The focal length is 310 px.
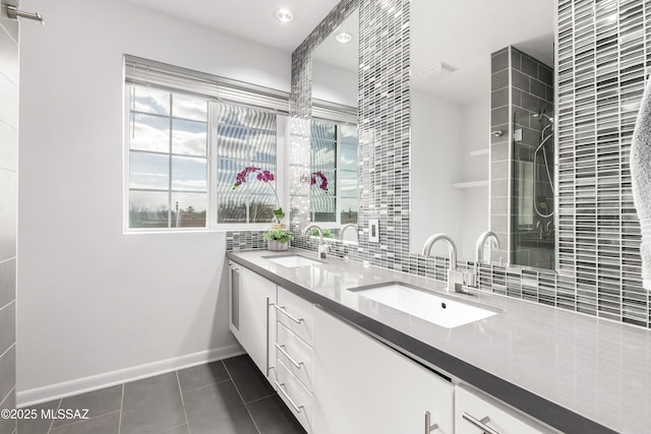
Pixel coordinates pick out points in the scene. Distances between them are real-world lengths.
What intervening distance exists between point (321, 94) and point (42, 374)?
2545 millimetres

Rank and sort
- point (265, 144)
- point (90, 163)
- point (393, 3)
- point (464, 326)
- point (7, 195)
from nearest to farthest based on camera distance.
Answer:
point (464, 326) → point (7, 195) → point (393, 3) → point (90, 163) → point (265, 144)

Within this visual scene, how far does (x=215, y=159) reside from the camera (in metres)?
2.51

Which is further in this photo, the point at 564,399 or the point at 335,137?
the point at 335,137

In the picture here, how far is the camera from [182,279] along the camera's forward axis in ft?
7.47

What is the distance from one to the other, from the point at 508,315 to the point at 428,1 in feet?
4.54

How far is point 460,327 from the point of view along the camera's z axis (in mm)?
843

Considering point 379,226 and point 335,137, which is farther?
point 335,137

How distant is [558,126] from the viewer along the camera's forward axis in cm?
100

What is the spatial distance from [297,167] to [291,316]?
4.87 ft

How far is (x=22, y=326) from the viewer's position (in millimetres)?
1811

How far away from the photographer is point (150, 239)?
2.16 meters

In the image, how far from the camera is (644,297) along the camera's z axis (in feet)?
2.73

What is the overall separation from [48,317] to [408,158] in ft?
7.58

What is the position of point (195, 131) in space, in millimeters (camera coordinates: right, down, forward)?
(-1040, -685, 2480)

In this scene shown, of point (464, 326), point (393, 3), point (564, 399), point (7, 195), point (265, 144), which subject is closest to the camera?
point (564, 399)

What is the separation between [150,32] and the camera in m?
2.18

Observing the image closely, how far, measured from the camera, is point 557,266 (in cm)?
100

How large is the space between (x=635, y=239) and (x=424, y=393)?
72 cm

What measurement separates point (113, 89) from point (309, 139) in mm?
1365

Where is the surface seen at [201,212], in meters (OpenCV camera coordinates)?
(-1.00, -0.03, 2.50)

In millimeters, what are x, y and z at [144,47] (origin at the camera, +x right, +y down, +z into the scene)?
(-1263, -1189, 2164)

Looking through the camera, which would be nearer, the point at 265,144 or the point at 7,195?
the point at 7,195
